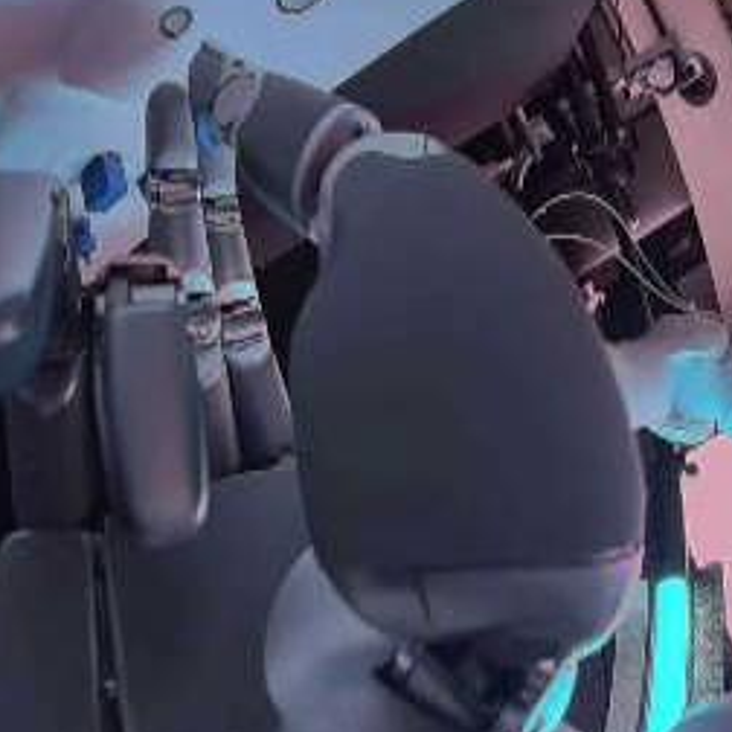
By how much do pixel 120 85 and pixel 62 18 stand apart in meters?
0.038

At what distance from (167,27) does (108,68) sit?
0.026 meters

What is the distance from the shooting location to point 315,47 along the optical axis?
161 millimetres

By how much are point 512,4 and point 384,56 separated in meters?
0.114

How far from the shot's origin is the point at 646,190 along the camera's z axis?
1.278 m

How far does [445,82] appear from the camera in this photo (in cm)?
30.4

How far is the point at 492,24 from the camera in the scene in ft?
0.788

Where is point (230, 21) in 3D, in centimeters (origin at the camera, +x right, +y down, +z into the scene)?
(-4.9, -10.2, 11.4)

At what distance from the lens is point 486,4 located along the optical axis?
20.8 centimetres

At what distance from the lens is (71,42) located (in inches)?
3.25

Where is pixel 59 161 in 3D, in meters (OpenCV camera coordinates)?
(-0.138, -0.067, 0.128)

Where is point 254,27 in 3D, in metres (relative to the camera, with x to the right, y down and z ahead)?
(-0.043, -0.106, 0.124)

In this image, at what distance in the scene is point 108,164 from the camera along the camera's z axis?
141mm

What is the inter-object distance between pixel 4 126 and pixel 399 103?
28.4cm

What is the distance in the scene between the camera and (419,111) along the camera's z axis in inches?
13.32

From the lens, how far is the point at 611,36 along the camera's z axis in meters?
1.056
